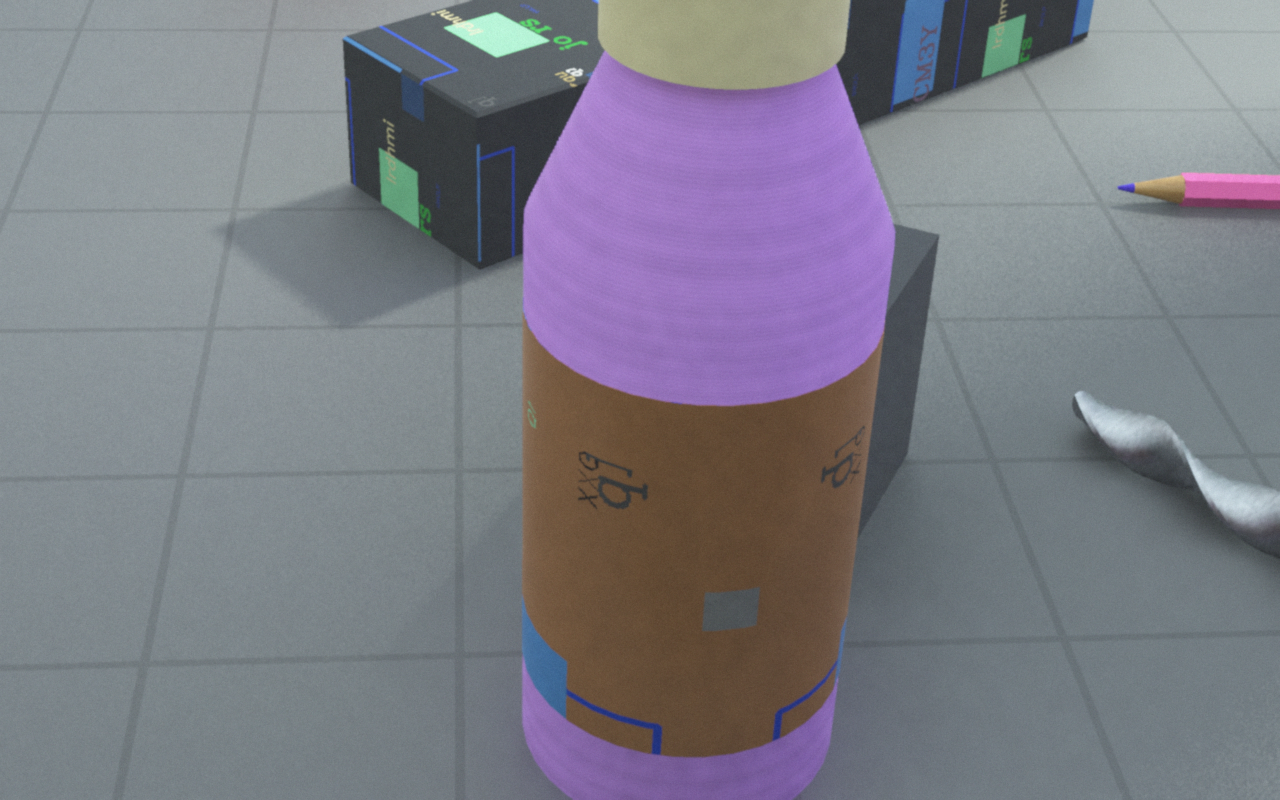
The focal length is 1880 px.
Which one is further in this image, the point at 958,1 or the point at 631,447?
the point at 958,1

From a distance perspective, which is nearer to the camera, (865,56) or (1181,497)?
(1181,497)

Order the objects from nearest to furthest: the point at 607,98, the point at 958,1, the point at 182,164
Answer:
the point at 607,98 < the point at 182,164 < the point at 958,1

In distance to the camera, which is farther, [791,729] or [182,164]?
[182,164]

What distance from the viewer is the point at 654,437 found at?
233 mm

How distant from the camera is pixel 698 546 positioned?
0.241 metres

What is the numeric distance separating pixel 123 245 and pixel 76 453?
0.076 meters

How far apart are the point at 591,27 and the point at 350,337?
0.307 ft

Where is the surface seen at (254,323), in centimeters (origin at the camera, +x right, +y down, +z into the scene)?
(-7.8, -1.5, 37.9)

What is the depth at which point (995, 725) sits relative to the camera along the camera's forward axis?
0.292 m

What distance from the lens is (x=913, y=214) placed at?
0.428 m

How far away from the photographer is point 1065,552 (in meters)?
0.328

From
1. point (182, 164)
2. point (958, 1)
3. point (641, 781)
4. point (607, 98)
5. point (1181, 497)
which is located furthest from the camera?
point (958, 1)

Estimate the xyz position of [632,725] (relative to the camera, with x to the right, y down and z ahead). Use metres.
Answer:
(-0.001, 0.045, 0.261)

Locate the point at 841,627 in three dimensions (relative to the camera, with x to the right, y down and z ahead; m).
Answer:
(0.029, 0.032, 0.268)

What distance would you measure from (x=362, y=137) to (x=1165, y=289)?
0.585ft

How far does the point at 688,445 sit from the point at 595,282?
0.024 m

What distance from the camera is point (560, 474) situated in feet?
0.805

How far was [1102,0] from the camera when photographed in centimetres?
53.8

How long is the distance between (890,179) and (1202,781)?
0.194 m

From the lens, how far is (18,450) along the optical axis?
0.341 meters

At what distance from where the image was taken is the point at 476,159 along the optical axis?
0.384 m

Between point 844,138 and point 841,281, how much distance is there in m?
0.017
